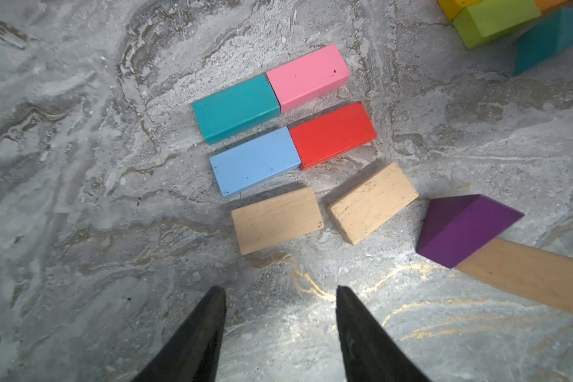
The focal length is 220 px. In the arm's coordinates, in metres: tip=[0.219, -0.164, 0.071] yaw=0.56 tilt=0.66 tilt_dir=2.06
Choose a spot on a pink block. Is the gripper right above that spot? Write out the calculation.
Pink block: pixel (304, 79)
Where the gripper would land: (276, 268)
Offset right in the picture ≈ 0.020 m
Offset up in the picture ≈ 0.130 m
Picture right, in the arm's axes = (cos(yaw), sin(yaw)) = (cos(0.56), sin(0.56)) = (0.847, 0.531)
Picture up, in the arm's axes = (-sin(yaw), cos(yaw)) = (-0.531, 0.847)
Move = offset right * picture right + offset up * picture up = 0.020 * (0.847, 0.531) + 0.130 * (-0.531, 0.847) = (-0.052, 0.121) m
Target = tip + move = (0.219, -0.164) + (-0.052, 0.121) = (0.167, -0.043) m
Length of the move = sqrt((-0.052)^2 + 0.121^2) = 0.132 m
Lined up (within 0.02 m)? 0.132 >= 0.02, so no
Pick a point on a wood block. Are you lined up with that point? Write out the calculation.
Wood block: pixel (284, 217)
Where the gripper would land: (276, 268)
Offset right in the picture ≈ 0.005 m
Offset up in the picture ≈ 0.035 m
Picture right, in the arm's axes = (cos(yaw), sin(yaw)) = (cos(0.56), sin(0.56)) = (0.847, 0.531)
Picture up, in the arm's axes = (-sin(yaw), cos(yaw)) = (-0.531, 0.847)
Move = offset right * picture right + offset up * picture up = 0.005 * (0.847, 0.531) + 0.035 * (-0.531, 0.847) = (-0.014, 0.032) m
Target = tip + move = (0.219, -0.164) + (-0.014, 0.032) = (0.205, -0.132) m
Length of the move = sqrt((-0.014)^2 + 0.032^2) = 0.035 m
Lined up (within 0.02 m)? 0.035 >= 0.02, so no
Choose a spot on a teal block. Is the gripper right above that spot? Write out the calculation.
Teal block: pixel (245, 104)
Where the gripper would land: (276, 268)
Offset right in the picture ≈ -0.023 m
Offset up in the picture ≈ 0.110 m
Picture right, in the arm's axes = (cos(yaw), sin(yaw)) = (cos(0.56), sin(0.56)) = (0.847, 0.531)
Picture up, in the arm's axes = (-sin(yaw), cos(yaw)) = (-0.531, 0.847)
Move = offset right * picture right + offset up * picture up = -0.023 * (0.847, 0.531) + 0.110 * (-0.531, 0.847) = (-0.078, 0.081) m
Target = tip + move = (0.219, -0.164) + (-0.078, 0.081) = (0.141, -0.083) m
Length of the move = sqrt((-0.078)^2 + 0.081^2) = 0.112 m
Lined up (within 0.02 m)? 0.112 >= 0.02, so no
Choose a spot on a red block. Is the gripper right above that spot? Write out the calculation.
Red block: pixel (334, 133)
Where the gripper would land: (276, 268)
Offset right in the picture ≈ 0.042 m
Offset up in the picture ≈ 0.090 m
Picture right, in the arm's axes = (cos(yaw), sin(yaw)) = (cos(0.56), sin(0.56)) = (0.847, 0.531)
Picture up, in the arm's axes = (-sin(yaw), cos(yaw)) = (-0.531, 0.847)
Move = offset right * picture right + offset up * picture up = 0.042 * (0.847, 0.531) + 0.090 * (-0.531, 0.847) = (-0.012, 0.099) m
Target = tip + move = (0.219, -0.164) + (-0.012, 0.099) = (0.207, -0.065) m
Length of the move = sqrt((-0.012)^2 + 0.099^2) = 0.100 m
Lined up (within 0.02 m)? 0.100 >= 0.02, so no
